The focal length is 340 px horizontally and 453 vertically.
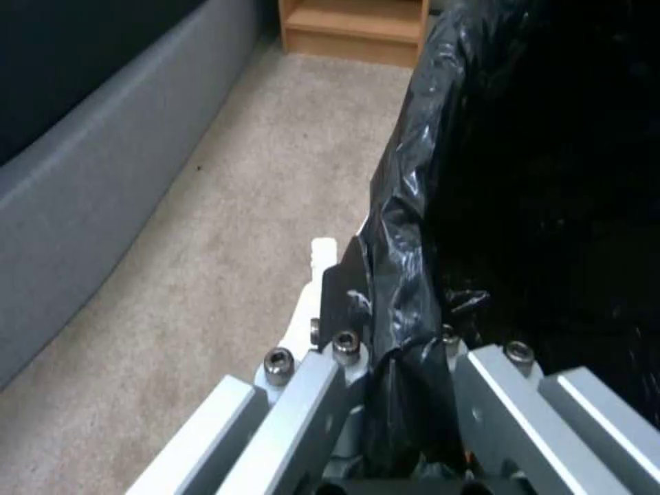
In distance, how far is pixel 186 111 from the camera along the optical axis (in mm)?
672

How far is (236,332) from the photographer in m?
0.47

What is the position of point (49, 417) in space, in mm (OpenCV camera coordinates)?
(-352, 155, 414)

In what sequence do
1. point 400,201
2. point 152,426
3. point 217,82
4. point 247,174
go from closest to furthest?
point 400,201 < point 152,426 < point 247,174 < point 217,82

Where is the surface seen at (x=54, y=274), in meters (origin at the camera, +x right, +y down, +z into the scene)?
(-0.380, 0.024, 0.456)

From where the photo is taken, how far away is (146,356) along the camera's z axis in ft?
1.49

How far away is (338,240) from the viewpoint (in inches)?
22.20

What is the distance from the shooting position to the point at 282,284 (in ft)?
1.69

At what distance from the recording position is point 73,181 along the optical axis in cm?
45.7

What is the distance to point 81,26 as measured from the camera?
1.481 ft

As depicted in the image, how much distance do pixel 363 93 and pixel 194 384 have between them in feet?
2.08

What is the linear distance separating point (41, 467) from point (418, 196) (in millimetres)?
498

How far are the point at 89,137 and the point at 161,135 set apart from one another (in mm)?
146

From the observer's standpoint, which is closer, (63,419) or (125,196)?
(63,419)

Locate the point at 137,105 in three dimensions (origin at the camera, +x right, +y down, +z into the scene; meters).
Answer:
(-0.316, -0.179, 0.543)

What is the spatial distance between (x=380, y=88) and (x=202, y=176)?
1.518ft

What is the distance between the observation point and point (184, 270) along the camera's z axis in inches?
21.13

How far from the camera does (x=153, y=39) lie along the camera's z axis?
1.883 ft

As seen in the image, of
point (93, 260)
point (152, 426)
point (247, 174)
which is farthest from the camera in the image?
point (247, 174)

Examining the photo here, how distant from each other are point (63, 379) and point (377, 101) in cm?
71.7

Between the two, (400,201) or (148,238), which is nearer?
(400,201)

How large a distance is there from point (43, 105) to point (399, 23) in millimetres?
798

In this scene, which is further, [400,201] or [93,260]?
[93,260]
